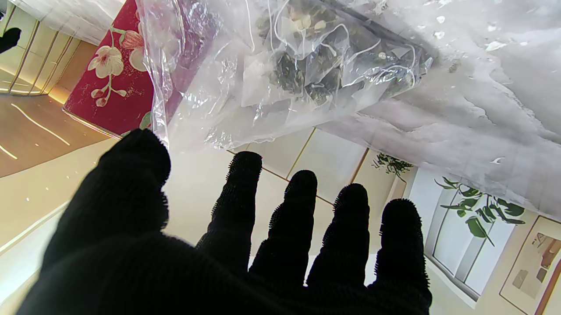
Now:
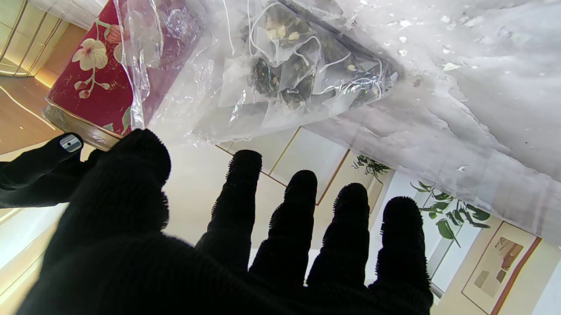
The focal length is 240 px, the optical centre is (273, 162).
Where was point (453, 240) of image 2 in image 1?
[485, 239]
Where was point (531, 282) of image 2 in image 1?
out of view
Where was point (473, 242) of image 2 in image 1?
[507, 240]
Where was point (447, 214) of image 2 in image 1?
[477, 211]
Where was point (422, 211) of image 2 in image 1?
[449, 209]
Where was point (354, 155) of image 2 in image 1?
[374, 154]
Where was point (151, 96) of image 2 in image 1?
[173, 96]
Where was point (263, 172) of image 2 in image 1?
[277, 175]
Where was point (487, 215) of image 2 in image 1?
[521, 210]
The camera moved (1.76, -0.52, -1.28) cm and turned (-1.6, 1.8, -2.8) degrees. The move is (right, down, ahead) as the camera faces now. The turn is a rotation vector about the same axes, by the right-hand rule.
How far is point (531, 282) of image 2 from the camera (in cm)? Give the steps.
Match in image 1: out of view, so can't triangulate
Estimated depth ≈ 41.0 cm
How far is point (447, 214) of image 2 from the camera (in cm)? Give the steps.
Match in image 1: (477, 211)
Lens distortion: small
With the camera's turn undone = (477, 211) rotated by (1.6, -1.8, 2.8) degrees = (461, 212)
Disparity in x = 461 - 447 = 14 px
Pixels from centre = 461 - 273 = 188 px
Depth = (focal length · move right - pixels from centre · move ahead) / disparity = (240 · 1.76 - 188 · (-1.28)) / 14 = (422.4 - (-240.64)) / 14 = 663.04 / 14 = 47.4 cm
